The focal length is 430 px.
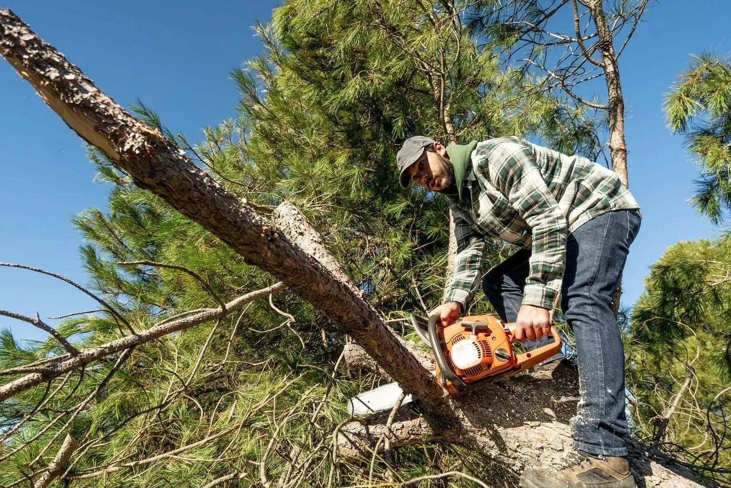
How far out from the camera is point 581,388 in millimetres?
1254

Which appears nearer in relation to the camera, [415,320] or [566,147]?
[415,320]

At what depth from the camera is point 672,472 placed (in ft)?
4.37

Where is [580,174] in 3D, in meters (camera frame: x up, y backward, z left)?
(0.23, -1.44, -0.72)

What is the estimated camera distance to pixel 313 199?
2.50 metres

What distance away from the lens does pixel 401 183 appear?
1.64 m

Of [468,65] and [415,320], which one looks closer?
[415,320]

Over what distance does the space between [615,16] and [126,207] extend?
3.61 m

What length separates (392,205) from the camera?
111 inches

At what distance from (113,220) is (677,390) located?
477 centimetres

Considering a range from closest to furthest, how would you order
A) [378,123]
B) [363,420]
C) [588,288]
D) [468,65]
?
1. [588,288]
2. [363,420]
3. [468,65]
4. [378,123]

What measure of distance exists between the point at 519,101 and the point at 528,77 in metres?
0.28

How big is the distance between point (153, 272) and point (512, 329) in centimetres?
311

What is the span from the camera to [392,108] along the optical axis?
2.91m

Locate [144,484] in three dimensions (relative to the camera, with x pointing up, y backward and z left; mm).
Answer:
(-878, -1600, 810)

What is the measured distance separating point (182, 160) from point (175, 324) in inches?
18.4

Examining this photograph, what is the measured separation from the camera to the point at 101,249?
3.95 meters

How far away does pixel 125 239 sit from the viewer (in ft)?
12.5

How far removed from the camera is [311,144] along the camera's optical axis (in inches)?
126

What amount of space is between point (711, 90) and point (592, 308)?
2.05 metres

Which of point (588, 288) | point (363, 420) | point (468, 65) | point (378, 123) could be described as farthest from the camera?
point (378, 123)

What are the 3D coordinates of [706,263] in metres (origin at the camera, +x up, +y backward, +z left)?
(-0.12, -2.60, -2.05)

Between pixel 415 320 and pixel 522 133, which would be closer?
pixel 415 320
